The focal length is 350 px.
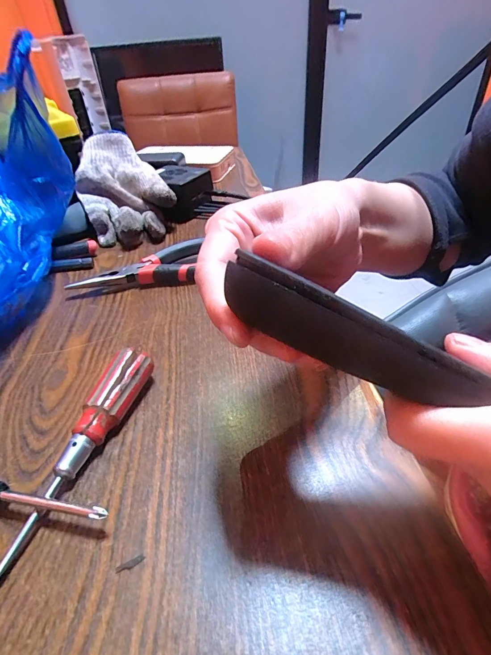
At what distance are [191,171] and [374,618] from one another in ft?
1.591

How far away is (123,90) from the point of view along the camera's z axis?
44.07 inches

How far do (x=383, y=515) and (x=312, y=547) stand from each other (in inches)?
1.51

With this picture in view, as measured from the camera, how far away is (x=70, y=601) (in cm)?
14.7

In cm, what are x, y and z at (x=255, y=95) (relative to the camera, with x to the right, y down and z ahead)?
(4.5, -99.6, 150.8)

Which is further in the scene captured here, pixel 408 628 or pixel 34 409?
pixel 34 409

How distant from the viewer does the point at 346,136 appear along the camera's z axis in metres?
1.892

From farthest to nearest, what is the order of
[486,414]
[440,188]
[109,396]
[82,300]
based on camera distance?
[82,300] > [440,188] > [109,396] > [486,414]

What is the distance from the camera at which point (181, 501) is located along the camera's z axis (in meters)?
0.178

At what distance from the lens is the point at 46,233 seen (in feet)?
1.178

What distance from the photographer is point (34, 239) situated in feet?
1.099

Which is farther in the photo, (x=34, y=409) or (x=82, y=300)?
(x=82, y=300)

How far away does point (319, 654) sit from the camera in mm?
130

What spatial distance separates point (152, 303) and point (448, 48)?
95.80 inches

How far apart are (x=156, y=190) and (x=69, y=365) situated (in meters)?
0.254

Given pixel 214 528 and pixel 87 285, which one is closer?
pixel 214 528

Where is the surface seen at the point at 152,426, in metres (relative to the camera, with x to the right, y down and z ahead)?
(-0.057, 0.061, 0.214)

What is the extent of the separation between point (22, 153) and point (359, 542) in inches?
16.56

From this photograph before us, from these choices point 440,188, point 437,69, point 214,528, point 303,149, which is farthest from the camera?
point 437,69

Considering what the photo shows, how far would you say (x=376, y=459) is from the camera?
190 mm

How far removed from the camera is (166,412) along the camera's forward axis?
8.77 inches

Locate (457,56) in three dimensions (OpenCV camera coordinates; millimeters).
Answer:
(1144, -1465, 1893)

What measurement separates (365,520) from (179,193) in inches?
16.07
